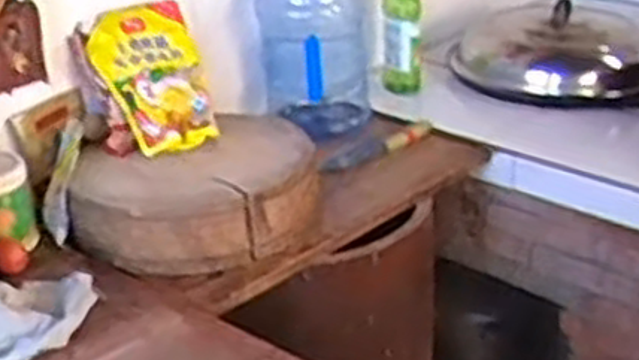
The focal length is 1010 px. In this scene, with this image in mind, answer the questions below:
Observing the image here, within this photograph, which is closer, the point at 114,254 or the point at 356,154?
the point at 114,254

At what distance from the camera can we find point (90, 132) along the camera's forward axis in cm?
174.2

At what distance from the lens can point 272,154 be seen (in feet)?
5.38

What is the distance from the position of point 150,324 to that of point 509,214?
2.754ft

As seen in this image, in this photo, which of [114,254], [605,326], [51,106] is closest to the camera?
[114,254]

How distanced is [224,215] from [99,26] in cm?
44.0

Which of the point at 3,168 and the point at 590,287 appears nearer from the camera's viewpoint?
the point at 3,168

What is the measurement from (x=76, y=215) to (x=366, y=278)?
465 millimetres

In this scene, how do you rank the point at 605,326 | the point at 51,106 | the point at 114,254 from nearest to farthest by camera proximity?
the point at 114,254 → the point at 51,106 → the point at 605,326

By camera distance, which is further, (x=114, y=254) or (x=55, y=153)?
(x=55, y=153)

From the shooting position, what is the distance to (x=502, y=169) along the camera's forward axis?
188.6 centimetres

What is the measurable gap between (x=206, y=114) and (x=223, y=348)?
53.8cm

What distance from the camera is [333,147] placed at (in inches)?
78.15

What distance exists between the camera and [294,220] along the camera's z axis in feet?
5.24

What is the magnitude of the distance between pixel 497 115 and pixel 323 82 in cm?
37.4

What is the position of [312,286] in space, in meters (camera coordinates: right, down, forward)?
(-0.010, 0.165, 1.574)

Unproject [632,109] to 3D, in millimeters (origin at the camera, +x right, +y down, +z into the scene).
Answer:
(627, -142, 1986)

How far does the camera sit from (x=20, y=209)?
5.330 feet

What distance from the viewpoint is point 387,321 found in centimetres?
169.3

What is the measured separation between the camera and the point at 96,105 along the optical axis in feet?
5.88

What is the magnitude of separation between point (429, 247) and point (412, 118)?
0.41 m

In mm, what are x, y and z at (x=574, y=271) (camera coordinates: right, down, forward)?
(493, 176, 1916)

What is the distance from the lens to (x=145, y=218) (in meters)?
1.50
